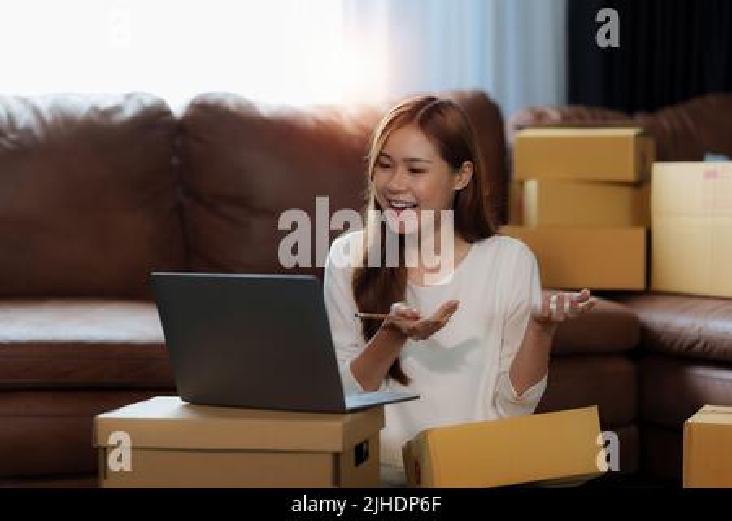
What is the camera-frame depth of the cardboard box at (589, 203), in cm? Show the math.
Edges: (512, 203), (649, 203)
Actual size across the line of sight ≈ 34.4 cm
Apparent size = 649 - 512 = 137 px
Focal length ≈ 2150 px
Distance = focal length * actual size / apparent size = 2150 * 34.4 / 137 = 539.9 cm
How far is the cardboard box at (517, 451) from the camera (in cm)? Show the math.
Edges: (404, 468), (604, 440)
Actual size across the line of sight ≈ 25.8 cm
Apparent size = sqrt((604 - 404)^2 + (468 - 440)^2) = 202 px
Distance = focal length * actual size / apparent size = 2150 * 25.8 / 202 = 274.6 cm
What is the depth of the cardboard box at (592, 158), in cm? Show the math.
Edges: (512, 155), (654, 155)
Actual size across the line of sight ≈ 35.5 cm
Apparent size = 654 - 512 = 142 px
Distance = focal length * actual size / apparent size = 2150 * 35.5 / 142 = 537.5 cm
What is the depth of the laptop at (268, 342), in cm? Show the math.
Edges: (176, 390), (419, 397)
Actual size across the line of sight ≈ 29.3 cm
Apparent size = sqrt((419 - 176)^2 + (397 - 390)^2) = 243 px
Distance = focal length * actual size / apparent size = 2150 * 29.3 / 243 = 259.2 cm
